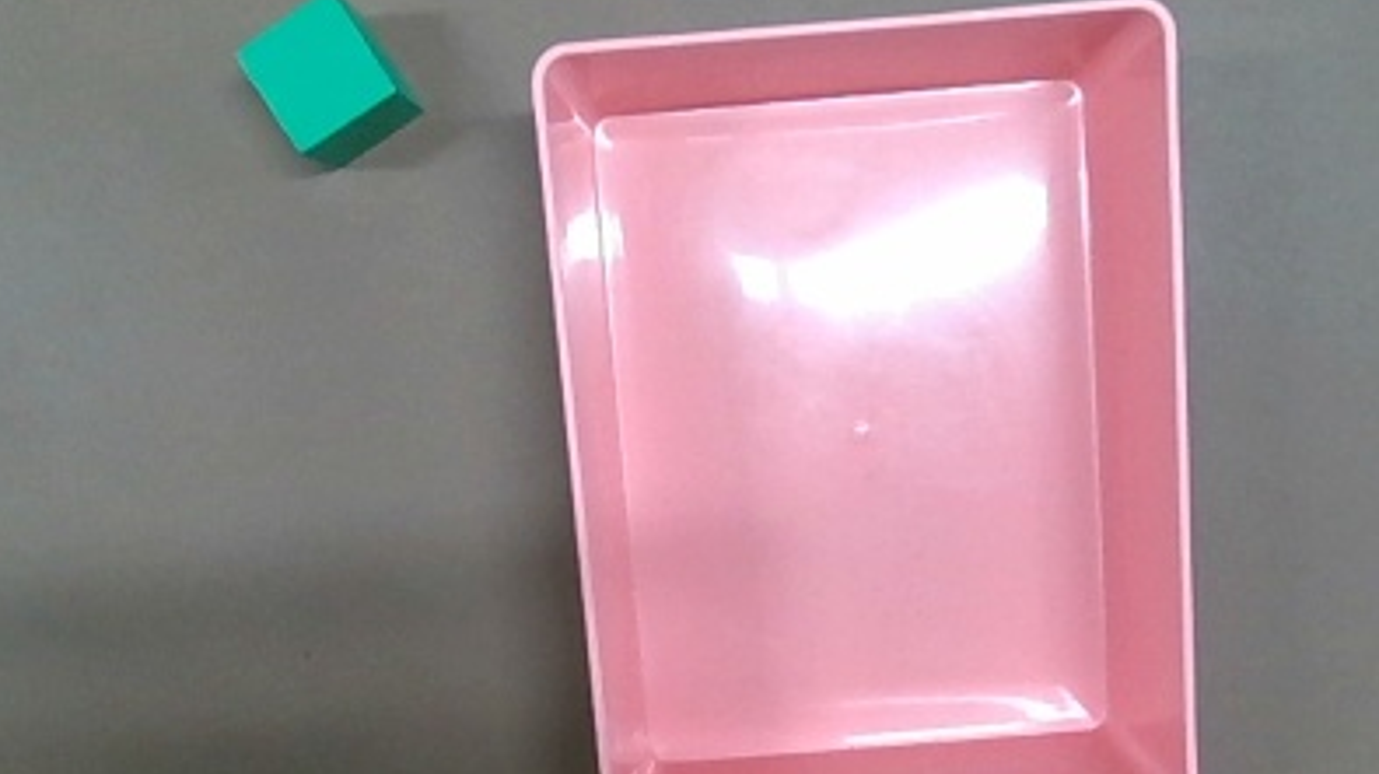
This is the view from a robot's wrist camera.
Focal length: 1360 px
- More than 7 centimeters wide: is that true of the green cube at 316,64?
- no
